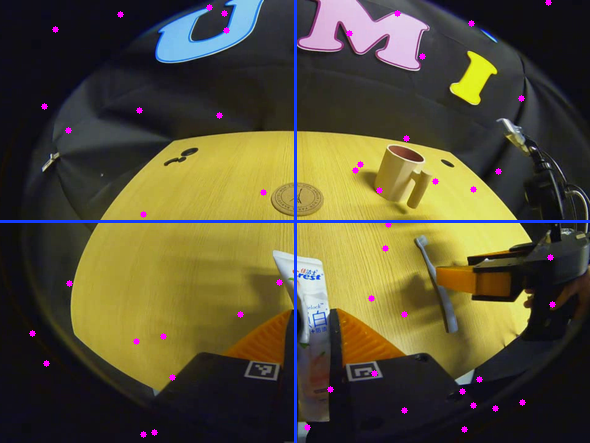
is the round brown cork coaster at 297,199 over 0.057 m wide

Yes

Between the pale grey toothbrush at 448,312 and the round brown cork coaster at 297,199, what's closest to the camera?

The pale grey toothbrush

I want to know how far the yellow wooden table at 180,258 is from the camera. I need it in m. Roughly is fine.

0.22 m

